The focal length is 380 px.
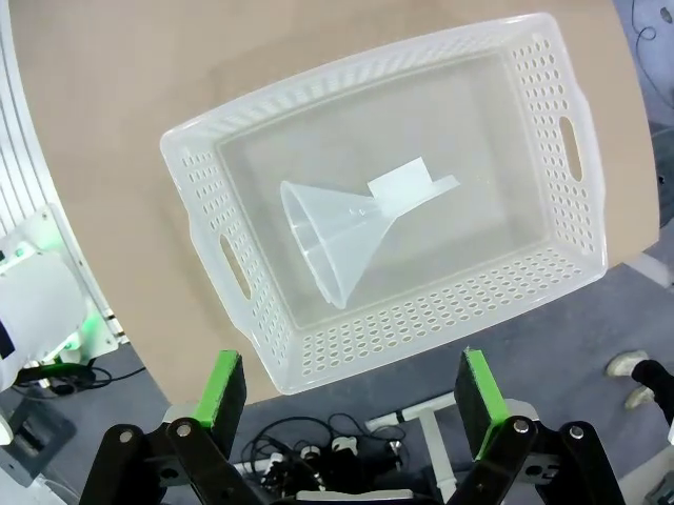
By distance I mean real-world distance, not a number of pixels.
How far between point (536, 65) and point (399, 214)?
0.559ft

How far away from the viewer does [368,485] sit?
1.559 meters

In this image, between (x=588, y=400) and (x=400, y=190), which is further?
(x=588, y=400)

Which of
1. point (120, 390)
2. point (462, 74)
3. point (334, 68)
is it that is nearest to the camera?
point (334, 68)

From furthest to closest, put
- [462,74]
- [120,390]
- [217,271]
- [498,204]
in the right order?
[120,390] → [498,204] → [462,74] → [217,271]

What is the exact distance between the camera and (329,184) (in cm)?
31.1

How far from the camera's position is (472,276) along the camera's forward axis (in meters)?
0.338

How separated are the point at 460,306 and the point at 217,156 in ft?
0.778

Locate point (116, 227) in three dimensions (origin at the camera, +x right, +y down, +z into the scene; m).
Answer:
(-0.207, -0.030, 0.315)

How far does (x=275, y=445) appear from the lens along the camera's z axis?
150.5 centimetres

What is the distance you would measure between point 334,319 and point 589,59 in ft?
1.170

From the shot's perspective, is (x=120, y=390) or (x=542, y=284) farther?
(x=120, y=390)

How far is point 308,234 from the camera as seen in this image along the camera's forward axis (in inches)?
12.74

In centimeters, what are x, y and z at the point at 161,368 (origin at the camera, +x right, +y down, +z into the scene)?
(-18.6, 11.5, 36.3)

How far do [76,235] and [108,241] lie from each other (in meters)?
0.041

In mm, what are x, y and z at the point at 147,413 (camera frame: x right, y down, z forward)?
(-890, 722, 1537)

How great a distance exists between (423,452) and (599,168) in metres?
1.678

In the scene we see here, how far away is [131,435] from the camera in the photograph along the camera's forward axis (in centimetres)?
8.5

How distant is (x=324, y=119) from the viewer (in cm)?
29.4

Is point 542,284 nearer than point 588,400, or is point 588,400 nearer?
point 542,284

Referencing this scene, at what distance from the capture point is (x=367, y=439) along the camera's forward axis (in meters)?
1.541

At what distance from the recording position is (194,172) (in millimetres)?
255
